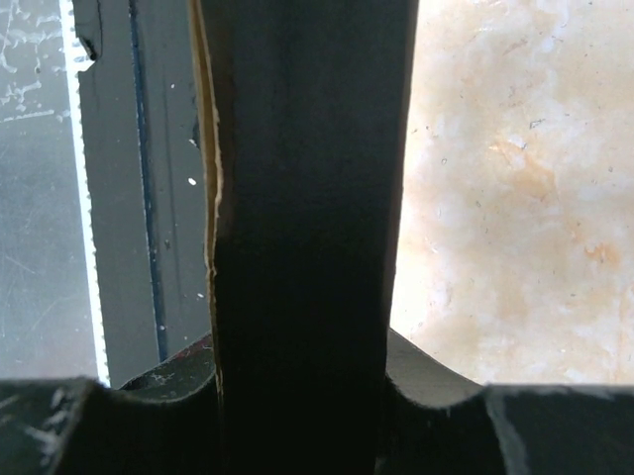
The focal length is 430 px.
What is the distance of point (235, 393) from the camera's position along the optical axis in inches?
2.94

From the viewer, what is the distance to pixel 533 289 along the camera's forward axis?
0.219m

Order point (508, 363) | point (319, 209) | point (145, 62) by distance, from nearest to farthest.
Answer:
point (319, 209), point (508, 363), point (145, 62)

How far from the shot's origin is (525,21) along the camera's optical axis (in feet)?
0.675

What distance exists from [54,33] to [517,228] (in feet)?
1.119

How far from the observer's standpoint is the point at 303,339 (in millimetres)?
65

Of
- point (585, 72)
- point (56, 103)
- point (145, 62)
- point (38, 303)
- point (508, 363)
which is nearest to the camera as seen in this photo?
point (585, 72)

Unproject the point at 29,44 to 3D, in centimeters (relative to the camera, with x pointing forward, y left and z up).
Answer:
(32.2, 21.8, 14.6)

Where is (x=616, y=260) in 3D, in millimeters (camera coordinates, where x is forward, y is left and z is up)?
(203, -144, -11)

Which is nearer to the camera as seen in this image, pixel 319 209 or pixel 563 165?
pixel 319 209

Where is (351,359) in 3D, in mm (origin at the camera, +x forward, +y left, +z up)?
(66, -5, -19)

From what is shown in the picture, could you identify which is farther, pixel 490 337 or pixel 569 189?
pixel 490 337

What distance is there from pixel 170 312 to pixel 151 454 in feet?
0.911

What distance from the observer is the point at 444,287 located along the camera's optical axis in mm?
235

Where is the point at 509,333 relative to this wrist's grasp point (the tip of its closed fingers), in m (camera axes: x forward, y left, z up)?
(0.077, -0.106, -0.030)

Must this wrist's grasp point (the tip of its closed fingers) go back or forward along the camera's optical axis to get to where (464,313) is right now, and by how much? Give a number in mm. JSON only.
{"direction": "forward", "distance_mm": 84}

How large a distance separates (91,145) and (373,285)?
313 millimetres

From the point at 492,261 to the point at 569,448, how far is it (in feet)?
0.681

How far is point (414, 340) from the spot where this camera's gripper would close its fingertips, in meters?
0.120

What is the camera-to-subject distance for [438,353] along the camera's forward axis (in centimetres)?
24.1

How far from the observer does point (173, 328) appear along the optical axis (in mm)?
308

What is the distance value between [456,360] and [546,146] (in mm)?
122

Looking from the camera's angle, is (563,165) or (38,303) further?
(38,303)

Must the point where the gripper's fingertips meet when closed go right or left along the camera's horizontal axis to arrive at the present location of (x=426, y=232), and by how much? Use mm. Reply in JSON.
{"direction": "right", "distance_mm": 64}

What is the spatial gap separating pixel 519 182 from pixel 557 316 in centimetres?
7.1

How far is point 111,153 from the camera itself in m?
0.307

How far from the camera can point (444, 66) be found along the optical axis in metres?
0.222
